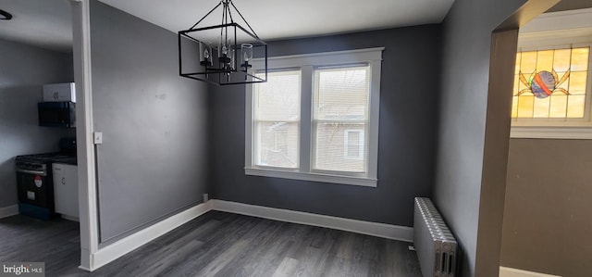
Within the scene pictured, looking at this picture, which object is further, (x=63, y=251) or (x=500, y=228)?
(x=63, y=251)

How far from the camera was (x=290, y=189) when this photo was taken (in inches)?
141

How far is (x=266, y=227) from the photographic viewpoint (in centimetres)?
340

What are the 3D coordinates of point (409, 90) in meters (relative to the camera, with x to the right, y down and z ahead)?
(1.36, -0.58, 2.98)

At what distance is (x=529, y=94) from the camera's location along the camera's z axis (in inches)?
87.7

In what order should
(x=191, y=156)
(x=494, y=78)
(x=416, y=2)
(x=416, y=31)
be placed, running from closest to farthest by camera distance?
(x=494, y=78) < (x=416, y=2) < (x=416, y=31) < (x=191, y=156)

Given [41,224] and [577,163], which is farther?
[41,224]

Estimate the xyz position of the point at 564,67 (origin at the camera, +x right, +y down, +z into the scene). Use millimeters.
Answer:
(2293, -608, 2125)

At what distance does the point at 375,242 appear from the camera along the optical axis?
118 inches

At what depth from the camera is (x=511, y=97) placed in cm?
147

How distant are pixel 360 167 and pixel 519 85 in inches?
69.5

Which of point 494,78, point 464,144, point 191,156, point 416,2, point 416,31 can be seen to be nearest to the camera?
point 494,78

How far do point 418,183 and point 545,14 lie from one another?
193 cm

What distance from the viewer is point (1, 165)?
3.57 meters

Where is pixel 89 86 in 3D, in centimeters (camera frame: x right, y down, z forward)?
(-192, -48, 232)

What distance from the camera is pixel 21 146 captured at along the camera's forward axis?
3768mm

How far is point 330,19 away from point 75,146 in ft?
14.6

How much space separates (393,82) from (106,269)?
143 inches

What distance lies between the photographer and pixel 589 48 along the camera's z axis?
2.05 meters

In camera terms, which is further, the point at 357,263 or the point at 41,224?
the point at 41,224

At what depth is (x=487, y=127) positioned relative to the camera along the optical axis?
1.52m

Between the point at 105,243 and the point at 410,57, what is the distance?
12.7ft

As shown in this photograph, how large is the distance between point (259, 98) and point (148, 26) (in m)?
1.59
